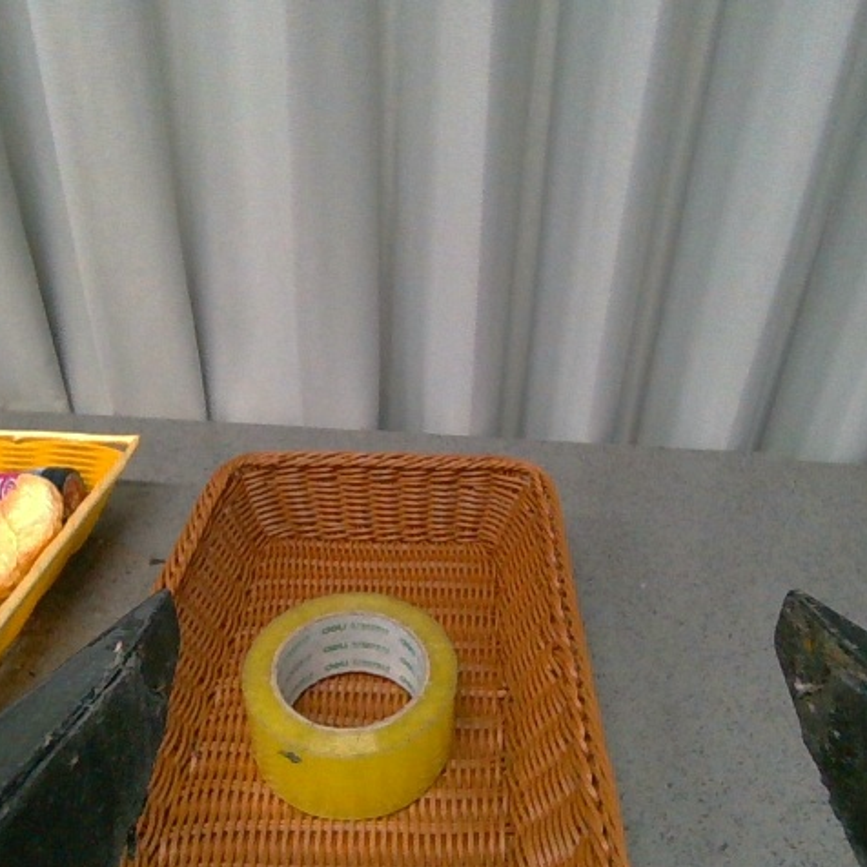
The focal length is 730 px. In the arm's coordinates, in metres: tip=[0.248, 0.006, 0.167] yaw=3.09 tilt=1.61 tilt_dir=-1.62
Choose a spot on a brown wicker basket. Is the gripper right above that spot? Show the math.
Brown wicker basket: pixel (530, 549)
Spot straight below the gripper: below the image
Offset right in the image ≈ 0.069 m
Offset up in the image ≈ 0.313 m
Image right, in the arm's axes = (cos(yaw), sin(yaw)) = (cos(3.09), sin(3.09)) = (-0.999, 0.052)
Image up, in the arm's axes = (-sin(yaw), cos(yaw)) = (-0.052, -0.999)
Move = offset right × image right + offset up × image up = 0.069 × (-0.999, 0.052) + 0.313 × (-0.052, -0.999) = (-0.085, -0.309) m
Goal = tip + move = (0.248, 0.006) + (-0.085, -0.309) = (0.163, -0.303) m
Length of the move = √((-0.085)² + (-0.309)²) = 0.320 m
Lined up (within 0.02 m)? 0.320 ≥ 0.02, so no
